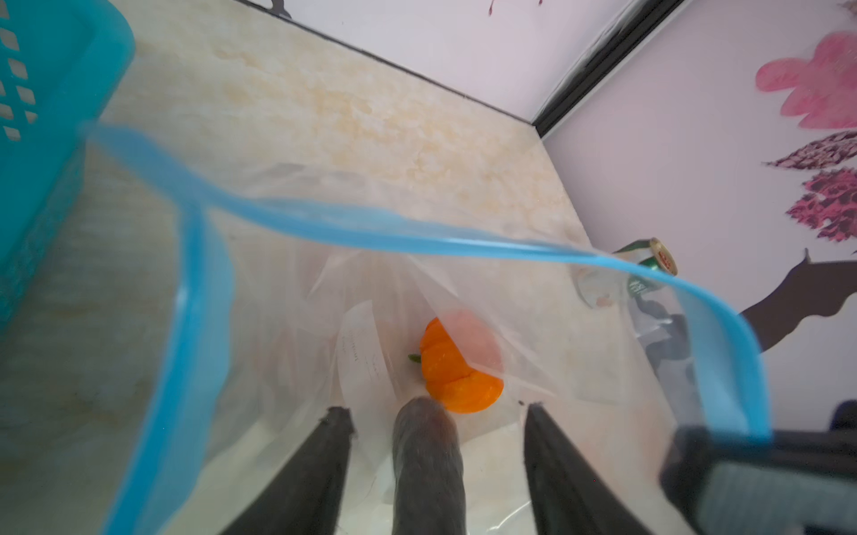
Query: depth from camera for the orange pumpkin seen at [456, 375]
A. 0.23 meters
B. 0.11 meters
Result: A
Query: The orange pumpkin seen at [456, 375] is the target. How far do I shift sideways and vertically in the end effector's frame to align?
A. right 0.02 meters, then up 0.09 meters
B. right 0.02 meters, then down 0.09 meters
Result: B
